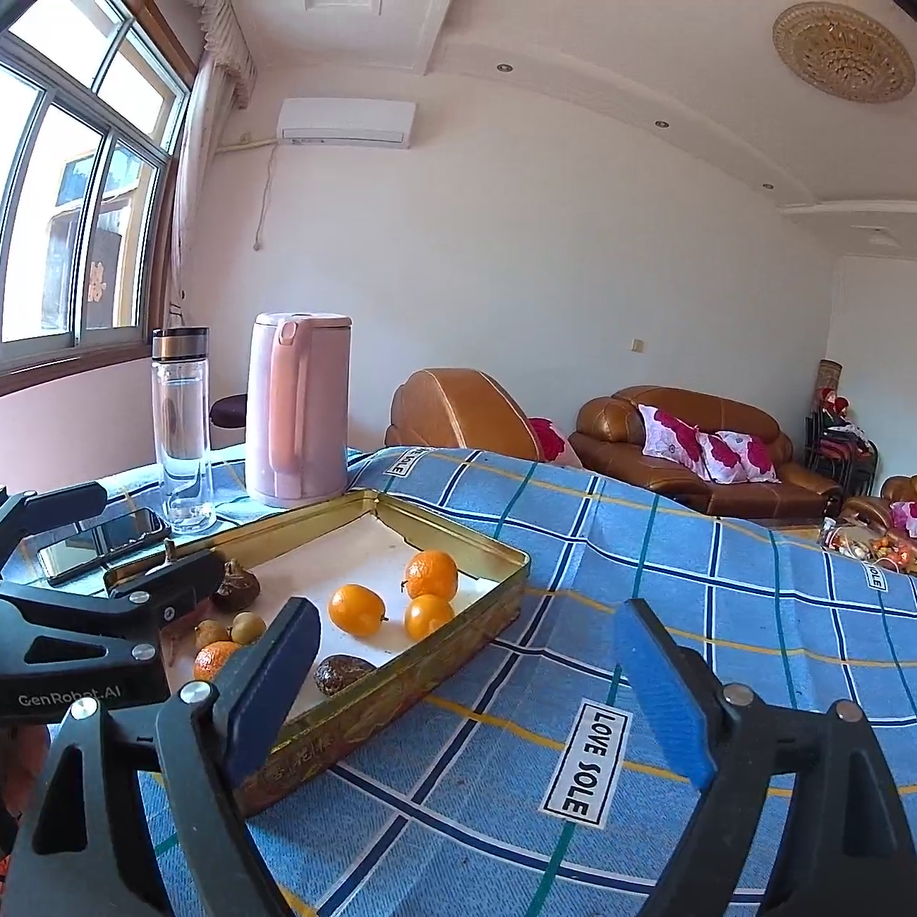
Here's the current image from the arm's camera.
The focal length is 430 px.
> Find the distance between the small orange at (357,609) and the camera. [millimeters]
280 millimeters
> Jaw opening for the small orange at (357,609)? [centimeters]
3.9 centimeters
